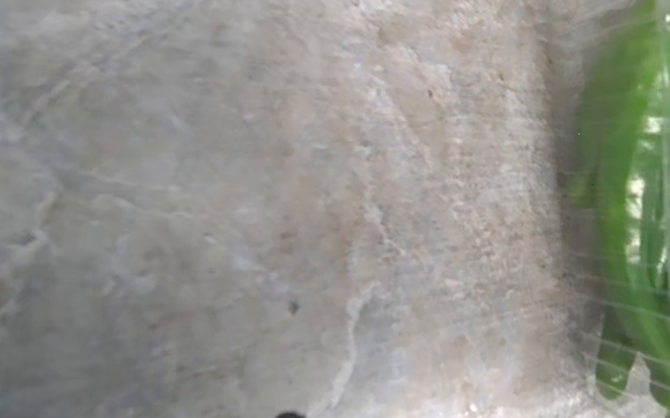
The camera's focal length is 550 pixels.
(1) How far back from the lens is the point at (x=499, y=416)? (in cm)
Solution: 15.7 cm, roughly.
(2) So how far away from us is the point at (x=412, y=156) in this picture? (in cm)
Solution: Around 14.7 cm.
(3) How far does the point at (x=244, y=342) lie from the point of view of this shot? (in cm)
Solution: The depth is 13.6 cm.
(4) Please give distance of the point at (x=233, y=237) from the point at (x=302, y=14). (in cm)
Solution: approx 5.1 cm
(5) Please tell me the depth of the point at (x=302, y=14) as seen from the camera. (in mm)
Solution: Maybe 137 mm.
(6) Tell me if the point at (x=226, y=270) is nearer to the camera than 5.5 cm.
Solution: no
